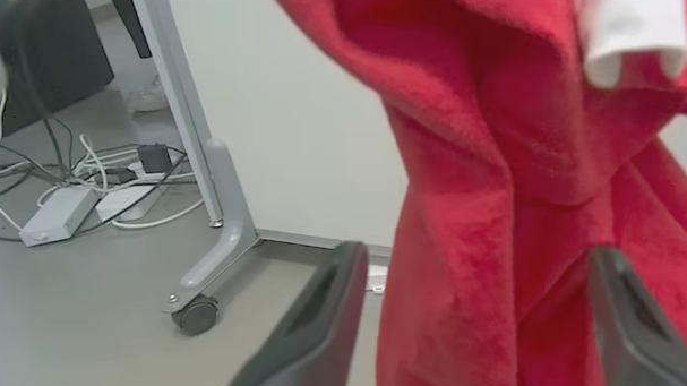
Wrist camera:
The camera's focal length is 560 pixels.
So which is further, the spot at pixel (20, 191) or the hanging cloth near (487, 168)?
the spot at pixel (20, 191)
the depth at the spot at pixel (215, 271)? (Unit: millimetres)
933mm
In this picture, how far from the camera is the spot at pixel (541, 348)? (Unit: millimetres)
121mm
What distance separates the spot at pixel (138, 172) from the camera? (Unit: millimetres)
1413mm
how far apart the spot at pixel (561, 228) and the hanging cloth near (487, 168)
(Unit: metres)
0.024m
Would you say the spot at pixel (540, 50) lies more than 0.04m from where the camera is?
yes
